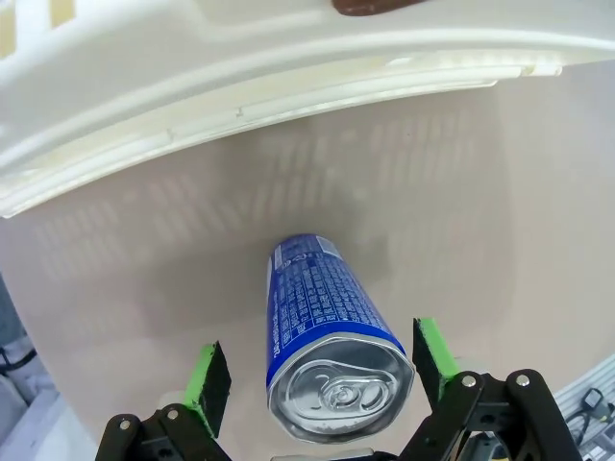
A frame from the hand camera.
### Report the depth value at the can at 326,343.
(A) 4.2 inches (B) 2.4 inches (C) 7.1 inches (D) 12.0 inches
A

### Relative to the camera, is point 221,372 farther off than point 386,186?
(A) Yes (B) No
B

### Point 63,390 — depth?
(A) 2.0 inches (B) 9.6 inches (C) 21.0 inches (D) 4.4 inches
B

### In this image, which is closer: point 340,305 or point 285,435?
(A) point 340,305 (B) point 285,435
A

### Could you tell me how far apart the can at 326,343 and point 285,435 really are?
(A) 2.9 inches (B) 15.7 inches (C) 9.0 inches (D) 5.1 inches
C

